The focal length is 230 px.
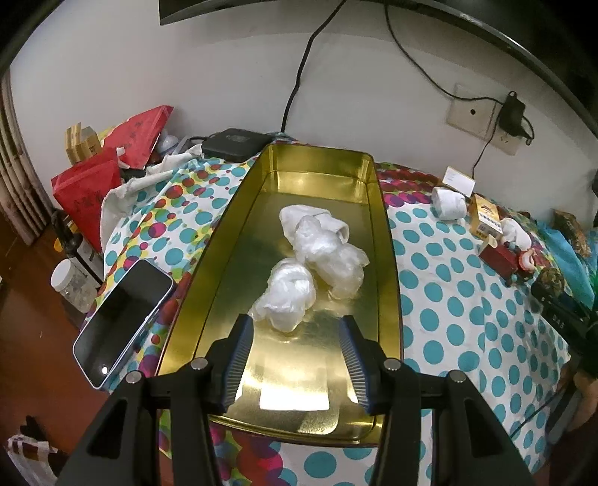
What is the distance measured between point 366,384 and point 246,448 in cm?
13.6

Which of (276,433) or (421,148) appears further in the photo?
(421,148)

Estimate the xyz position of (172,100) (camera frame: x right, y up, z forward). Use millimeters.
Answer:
(-298, 379, 400)

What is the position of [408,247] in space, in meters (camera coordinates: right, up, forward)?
(0.140, 0.012, 0.262)

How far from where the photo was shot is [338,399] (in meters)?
0.156

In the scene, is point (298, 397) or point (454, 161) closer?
point (298, 397)

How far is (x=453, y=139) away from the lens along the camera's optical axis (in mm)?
318

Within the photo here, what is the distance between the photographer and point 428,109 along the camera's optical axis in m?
0.297

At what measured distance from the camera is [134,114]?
43.4 centimetres

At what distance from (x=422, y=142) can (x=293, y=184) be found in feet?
0.885

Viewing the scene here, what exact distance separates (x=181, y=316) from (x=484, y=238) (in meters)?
0.408

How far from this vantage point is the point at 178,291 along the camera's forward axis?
205mm

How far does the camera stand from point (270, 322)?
198 mm

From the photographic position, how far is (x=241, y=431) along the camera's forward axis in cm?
10.2

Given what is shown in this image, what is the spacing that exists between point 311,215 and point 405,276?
0.408 feet

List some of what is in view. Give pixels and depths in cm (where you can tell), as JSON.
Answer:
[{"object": "jar", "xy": [73, 286]}, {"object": "phone", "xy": [123, 322], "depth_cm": 18.1}, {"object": "long gold tin", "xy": [385, 239], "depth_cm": 20.7}, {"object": "white roll", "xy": [295, 219], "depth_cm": 22.8}]

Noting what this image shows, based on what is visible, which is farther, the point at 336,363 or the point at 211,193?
the point at 211,193

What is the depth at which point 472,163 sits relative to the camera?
0.333 metres
